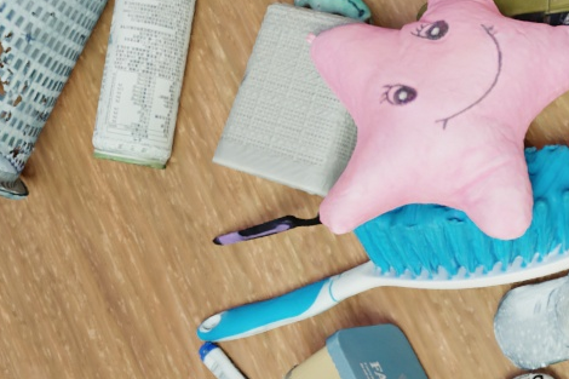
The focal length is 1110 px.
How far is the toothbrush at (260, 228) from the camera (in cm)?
74.7
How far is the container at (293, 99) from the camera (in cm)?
74.4
